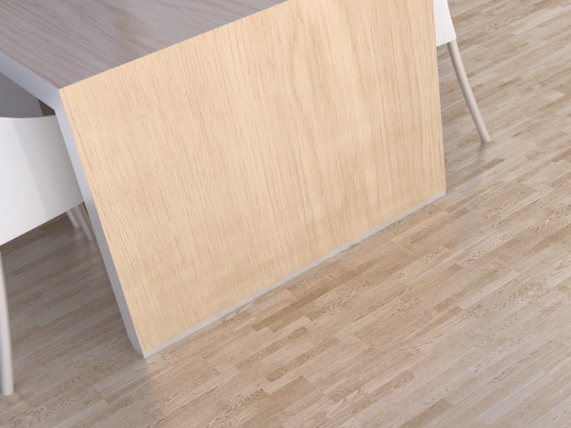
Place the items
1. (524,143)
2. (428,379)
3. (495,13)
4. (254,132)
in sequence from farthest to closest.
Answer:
(495,13)
(524,143)
(254,132)
(428,379)

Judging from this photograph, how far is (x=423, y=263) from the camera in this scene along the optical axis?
2.50 meters

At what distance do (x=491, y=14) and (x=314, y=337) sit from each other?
6.67 feet

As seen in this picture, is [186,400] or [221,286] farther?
[221,286]

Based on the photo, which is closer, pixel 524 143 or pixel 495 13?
pixel 524 143

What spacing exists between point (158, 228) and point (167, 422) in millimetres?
442

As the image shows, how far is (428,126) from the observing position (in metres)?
2.62

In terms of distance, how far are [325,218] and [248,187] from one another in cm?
28

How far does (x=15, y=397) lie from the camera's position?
7.55ft

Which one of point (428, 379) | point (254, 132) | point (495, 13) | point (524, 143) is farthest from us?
point (495, 13)

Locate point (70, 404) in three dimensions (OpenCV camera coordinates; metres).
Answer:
(-0.50, 0.45, 2.25)

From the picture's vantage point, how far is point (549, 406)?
199cm

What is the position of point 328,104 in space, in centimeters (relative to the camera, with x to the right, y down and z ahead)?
(11, -27, 239)

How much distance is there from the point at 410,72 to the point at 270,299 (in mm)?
693

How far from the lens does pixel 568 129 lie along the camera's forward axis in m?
2.98

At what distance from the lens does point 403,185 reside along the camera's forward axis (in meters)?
2.65

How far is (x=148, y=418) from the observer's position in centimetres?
216

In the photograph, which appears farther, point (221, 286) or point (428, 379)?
point (221, 286)

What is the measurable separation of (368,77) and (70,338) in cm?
101

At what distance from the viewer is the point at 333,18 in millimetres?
2306

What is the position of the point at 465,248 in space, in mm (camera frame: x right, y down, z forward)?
(477, 92, 2526)

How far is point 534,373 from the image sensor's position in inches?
82.1

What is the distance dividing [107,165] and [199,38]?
1.11ft
